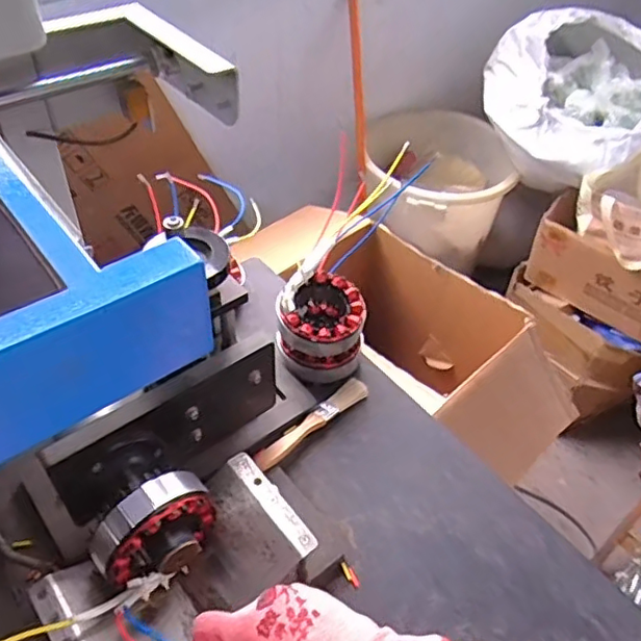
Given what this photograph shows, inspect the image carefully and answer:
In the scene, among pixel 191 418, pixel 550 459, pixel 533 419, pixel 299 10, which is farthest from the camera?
pixel 550 459

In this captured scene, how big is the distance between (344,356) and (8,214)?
0.434 metres

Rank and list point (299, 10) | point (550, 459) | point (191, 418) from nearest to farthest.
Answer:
point (191, 418) → point (299, 10) → point (550, 459)

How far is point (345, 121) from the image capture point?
57.20 inches

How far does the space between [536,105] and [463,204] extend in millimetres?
258

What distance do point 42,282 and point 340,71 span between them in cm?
134.9

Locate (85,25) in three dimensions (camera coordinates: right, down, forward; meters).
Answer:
(-0.188, -0.237, 0.497)

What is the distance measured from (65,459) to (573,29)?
142.4 centimetres

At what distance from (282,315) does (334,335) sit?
0.054m

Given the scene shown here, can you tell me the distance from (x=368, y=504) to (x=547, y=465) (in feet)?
3.418

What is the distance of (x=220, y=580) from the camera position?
0.466 meters

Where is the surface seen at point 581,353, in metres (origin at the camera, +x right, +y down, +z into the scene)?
(0.575, 0.072, 1.367)

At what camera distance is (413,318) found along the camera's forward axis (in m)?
1.321

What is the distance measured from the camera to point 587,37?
1.366 metres

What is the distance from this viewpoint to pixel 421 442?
60.1cm

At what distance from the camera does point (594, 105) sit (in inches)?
53.62

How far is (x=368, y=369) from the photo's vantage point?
2.161ft

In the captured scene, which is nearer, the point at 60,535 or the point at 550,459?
the point at 60,535

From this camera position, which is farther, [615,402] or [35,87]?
[615,402]

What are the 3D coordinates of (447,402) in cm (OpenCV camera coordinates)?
(21.7, 13.9, 105.6)

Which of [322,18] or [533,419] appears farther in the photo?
[322,18]

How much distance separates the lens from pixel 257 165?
58.40 inches

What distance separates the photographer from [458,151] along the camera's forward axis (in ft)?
5.492
